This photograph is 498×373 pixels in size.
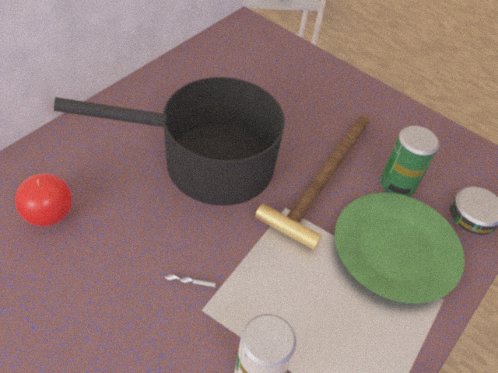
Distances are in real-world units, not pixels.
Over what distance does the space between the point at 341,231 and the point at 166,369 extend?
0.349 m

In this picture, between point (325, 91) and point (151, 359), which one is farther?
point (325, 91)

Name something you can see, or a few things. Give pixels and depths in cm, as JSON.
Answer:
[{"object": "can", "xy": [266, 345], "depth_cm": 62.4}, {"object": "pot", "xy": [210, 133], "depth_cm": 100.0}]

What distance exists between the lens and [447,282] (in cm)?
82.8

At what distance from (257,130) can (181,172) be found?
0.195m

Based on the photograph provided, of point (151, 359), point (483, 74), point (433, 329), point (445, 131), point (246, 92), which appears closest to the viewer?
point (151, 359)

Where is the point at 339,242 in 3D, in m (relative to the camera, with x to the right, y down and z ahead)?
(0.146, 0.089, 0.856)

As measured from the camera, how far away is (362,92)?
1.122 meters

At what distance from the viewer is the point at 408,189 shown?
0.924 metres

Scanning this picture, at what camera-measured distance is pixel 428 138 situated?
0.872 metres

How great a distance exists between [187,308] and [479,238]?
506 mm

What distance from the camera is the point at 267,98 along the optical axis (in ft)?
3.033

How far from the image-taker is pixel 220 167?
0.820 m

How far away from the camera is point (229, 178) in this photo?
0.843 meters

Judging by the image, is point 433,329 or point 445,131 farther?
point 445,131

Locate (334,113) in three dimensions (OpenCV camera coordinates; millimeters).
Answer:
(173, -147, 1072)

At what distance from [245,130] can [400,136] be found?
29.1 cm

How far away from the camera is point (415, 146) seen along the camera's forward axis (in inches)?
33.78
